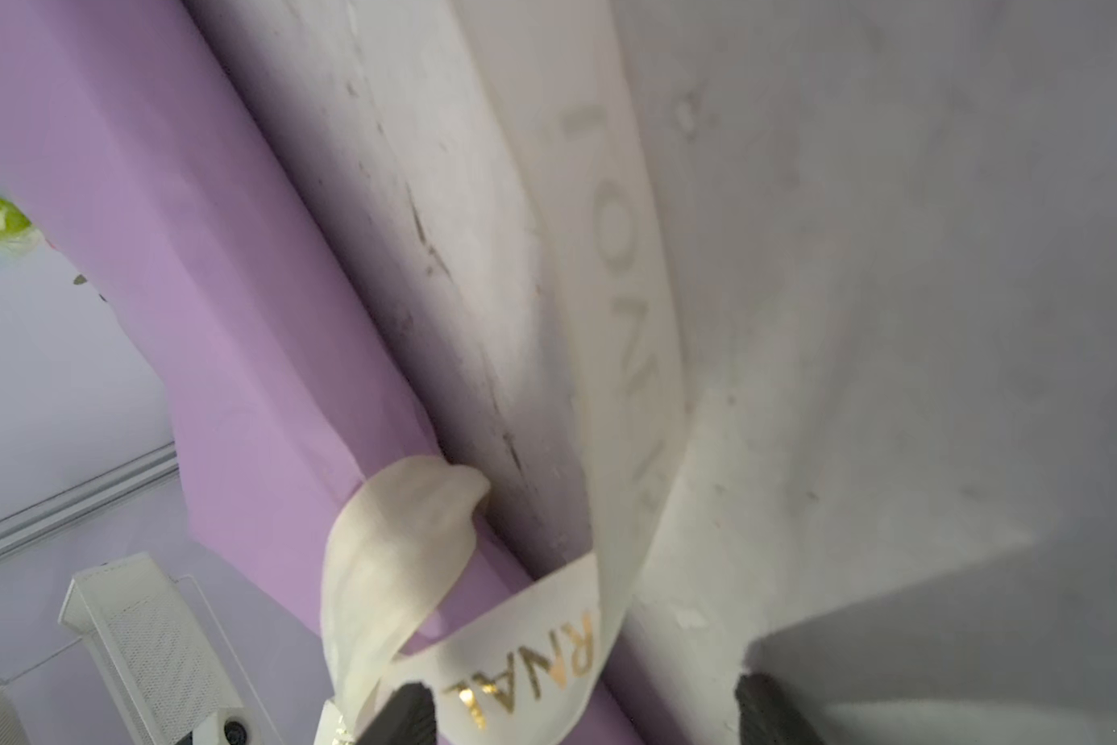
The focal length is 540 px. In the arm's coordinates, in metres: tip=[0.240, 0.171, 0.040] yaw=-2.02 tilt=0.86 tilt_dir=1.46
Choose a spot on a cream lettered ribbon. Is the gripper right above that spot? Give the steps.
Cream lettered ribbon: at (509, 674)
Going straight down, the gripper lands at: (576, 701)
Error right in the picture ≈ -0.013 m
Error up in the picture ≈ -0.002 m
Picture right, in the arm's axes = (cos(yaw), sin(yaw)) = (cos(-2.02), sin(-2.02)) = (-0.434, -0.901)
Picture up, in the arm's axes = (-sin(yaw), cos(yaw)) = (0.901, -0.434)
Move = error right × picture right + error up × picture up = -0.013 × (-0.434, -0.901) + (-0.002) × (0.901, -0.434) = (0.004, 0.013) m
New position = tip + move = (0.240, 0.171) + (0.004, 0.013) = (0.244, 0.184) m
Length of the move = √(0.004² + 0.013²) = 0.014 m
Lined up (within 0.02 m)? 0.014 < 0.02, so yes
